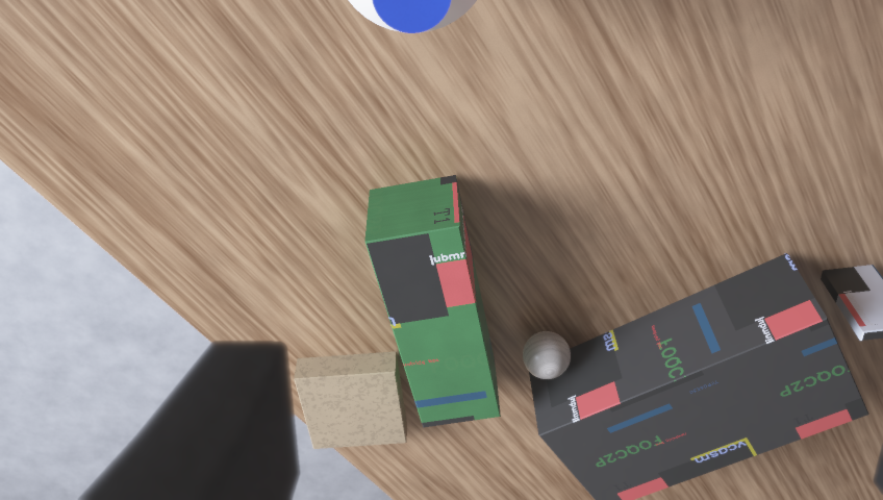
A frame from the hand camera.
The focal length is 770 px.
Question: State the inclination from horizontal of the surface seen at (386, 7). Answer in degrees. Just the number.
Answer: 0

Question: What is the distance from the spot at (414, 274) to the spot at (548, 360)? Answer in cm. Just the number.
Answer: 15

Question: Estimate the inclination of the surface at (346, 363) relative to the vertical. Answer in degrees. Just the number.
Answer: 0

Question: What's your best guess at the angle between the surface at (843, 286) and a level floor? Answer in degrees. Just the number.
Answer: 90

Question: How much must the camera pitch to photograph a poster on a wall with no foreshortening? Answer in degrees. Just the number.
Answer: 52

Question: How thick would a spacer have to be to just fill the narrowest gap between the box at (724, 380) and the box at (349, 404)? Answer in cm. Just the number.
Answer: 11

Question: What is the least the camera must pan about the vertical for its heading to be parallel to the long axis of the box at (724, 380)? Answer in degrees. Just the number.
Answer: 60

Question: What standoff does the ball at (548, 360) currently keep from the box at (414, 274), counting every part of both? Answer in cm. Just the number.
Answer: 2

